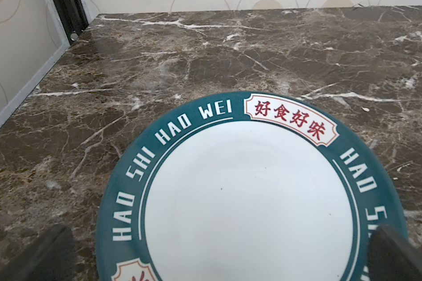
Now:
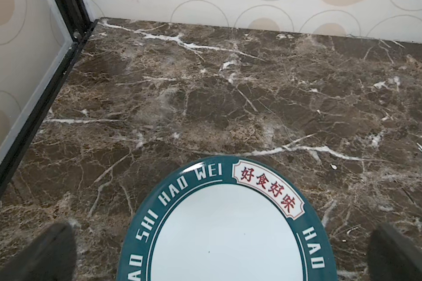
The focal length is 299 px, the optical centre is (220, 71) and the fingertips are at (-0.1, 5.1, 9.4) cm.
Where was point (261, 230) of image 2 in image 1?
[286, 161]
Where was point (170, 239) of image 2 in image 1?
[170, 179]
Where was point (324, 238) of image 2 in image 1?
[370, 157]
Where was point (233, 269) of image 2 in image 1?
[254, 205]
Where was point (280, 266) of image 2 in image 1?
[315, 196]
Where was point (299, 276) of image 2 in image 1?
[344, 204]
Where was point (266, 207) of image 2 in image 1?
[289, 138]
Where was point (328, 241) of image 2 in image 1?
[377, 161]
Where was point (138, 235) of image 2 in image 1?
[129, 173]
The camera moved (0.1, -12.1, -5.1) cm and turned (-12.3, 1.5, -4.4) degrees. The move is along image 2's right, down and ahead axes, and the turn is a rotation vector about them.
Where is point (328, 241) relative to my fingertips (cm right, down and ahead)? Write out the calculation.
In image 1: (377, 161)
Lens distortion: small
Without the rotation = (377, 161) rotated by (12.3, -1.5, 4.4) degrees = (356, 104)
Parallax in y = 104 − 241 = -137 px
Pixels from centre = 104 − 71 = 33 px
Depth = (focal length × move down − pixels from centre × move ahead) ÷ parallax = (299 × (-12.1) − 33 × (-5.1)) ÷ (-137) = (-3617.9 − (-168.3)) ÷ (-137) = -3449.6 ÷ (-137) = 25.2 cm
Right of the camera ≈ 9.1 cm
Down from the camera ≈ 13.4 cm
From the fingertips = (right, down, depth) − fingertips = (9.1, 13.4, 25.2) − (-0.1, 5.1, 9.4) = (9.2, 8.3, 15.8) cm
Would the fingertips close on that exact spot? no
